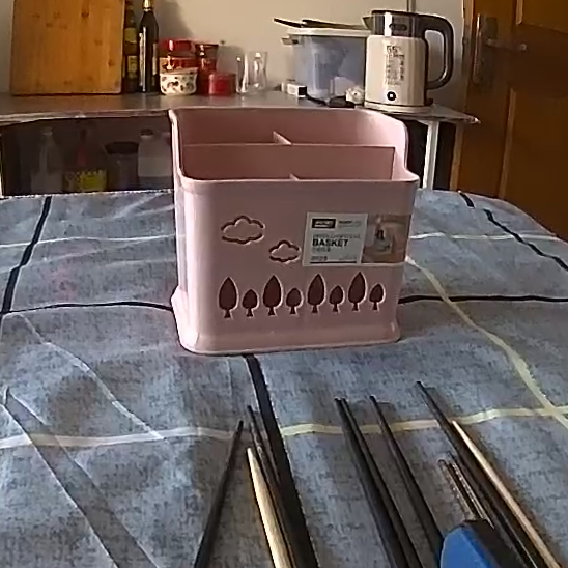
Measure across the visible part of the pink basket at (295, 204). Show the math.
True span ~ 14.4 cm
Edges: (176, 231), (408, 227)
Apparent span = sqrt((408 - 176)**2 + (231 - 227)**2) = 232 px
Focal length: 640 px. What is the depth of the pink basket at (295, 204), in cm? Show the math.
Depth = focal length * true span / apparent span = 640 * 14.4 / 232 = 39.7 cm
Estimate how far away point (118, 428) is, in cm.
32.6
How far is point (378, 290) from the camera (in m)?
0.403
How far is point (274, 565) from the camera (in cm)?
24.5
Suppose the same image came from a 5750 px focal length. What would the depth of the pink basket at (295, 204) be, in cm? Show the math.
Depth = focal length * true span / apparent span = 5750 * 14.4 / 232 = 356.9 cm
